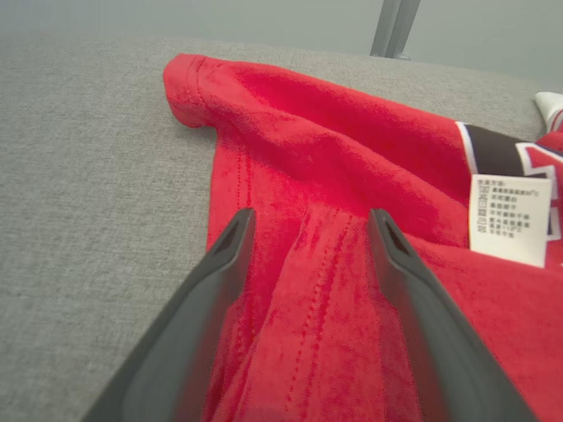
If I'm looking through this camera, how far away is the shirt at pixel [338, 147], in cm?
It's about 12.5 cm away.
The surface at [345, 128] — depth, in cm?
The surface at [345, 128] sits about 14.0 cm away.
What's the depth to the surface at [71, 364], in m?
0.092 m.
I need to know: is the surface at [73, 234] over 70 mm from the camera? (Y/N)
Y
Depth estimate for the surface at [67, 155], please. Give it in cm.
It's roughly 14.5 cm from the lens.
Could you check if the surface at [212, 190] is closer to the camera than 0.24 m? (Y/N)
Y
